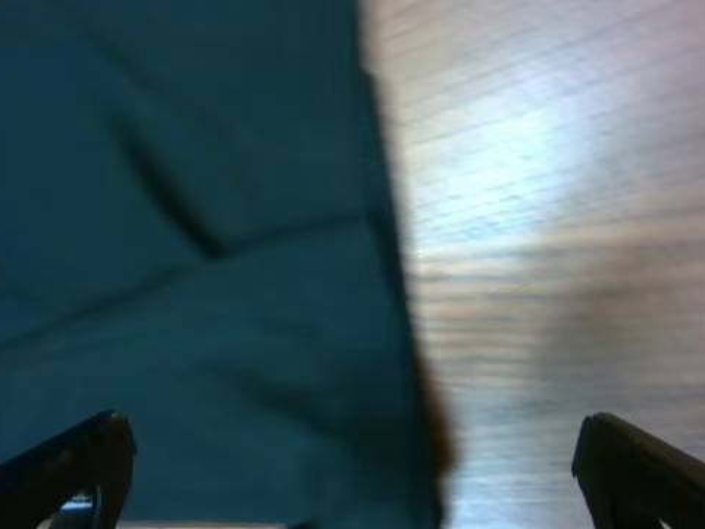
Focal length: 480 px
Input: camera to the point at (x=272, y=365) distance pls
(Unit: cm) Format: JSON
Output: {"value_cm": 24.8}
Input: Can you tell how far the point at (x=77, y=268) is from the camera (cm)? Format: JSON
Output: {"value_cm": 29.3}
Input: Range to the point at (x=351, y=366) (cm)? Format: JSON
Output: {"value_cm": 23.1}
